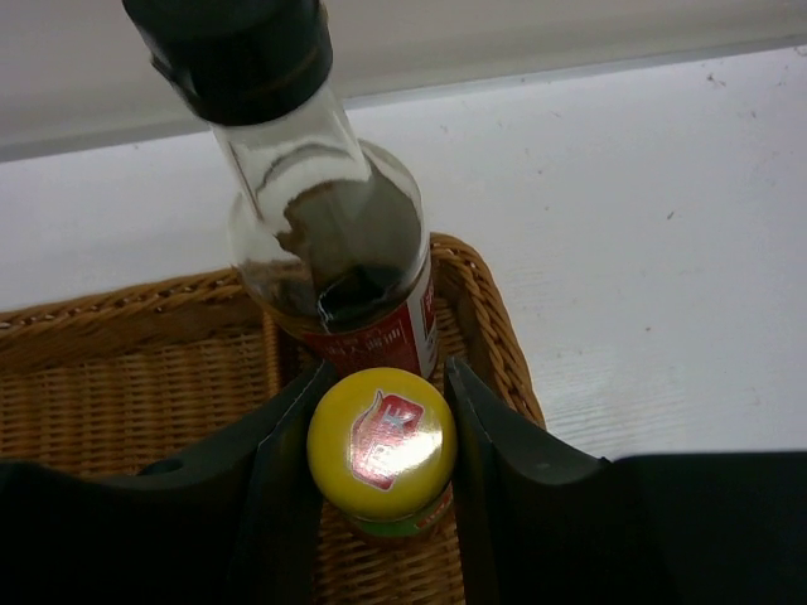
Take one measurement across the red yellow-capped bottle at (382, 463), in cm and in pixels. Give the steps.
Physical size ≈ 3.7 cm
Opposite edges: (382, 368), (382, 537)
Size in pixels = 537 - 368 = 169 px
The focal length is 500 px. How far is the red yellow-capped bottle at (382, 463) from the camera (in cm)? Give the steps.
Depth = focal length * physical size / size in pixels = 500 * 3.7 / 169 = 10.9 cm
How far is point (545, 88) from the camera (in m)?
0.40
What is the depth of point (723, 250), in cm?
33.6
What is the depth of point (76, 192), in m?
0.39
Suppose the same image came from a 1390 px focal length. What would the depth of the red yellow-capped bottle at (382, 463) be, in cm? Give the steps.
Depth = focal length * physical size / size in pixels = 1390 * 3.7 / 169 = 30.4 cm
